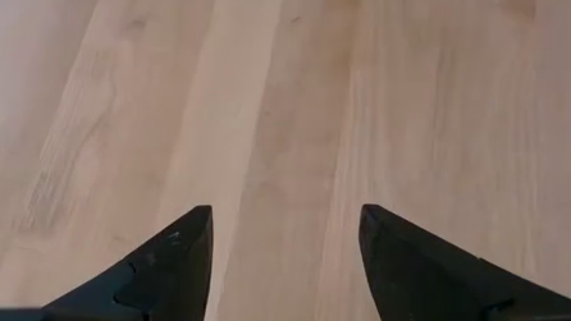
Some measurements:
> Which is closer to the camera if you compare the spot at (96, 134) and the spot at (464, 289)?
The spot at (464, 289).
> Which is closer to the camera if you compare the spot at (28, 53) and the spot at (88, 301)?
The spot at (88, 301).
> Which is closer to the camera if you compare the spot at (250, 221) and the spot at (223, 77)?
The spot at (250, 221).
> Depth to the spot at (146, 235), please.
0.220 metres.
> Find the real distance, not the image one, between the spot at (250, 221) and the spot at (88, 301).
0.157 metres.
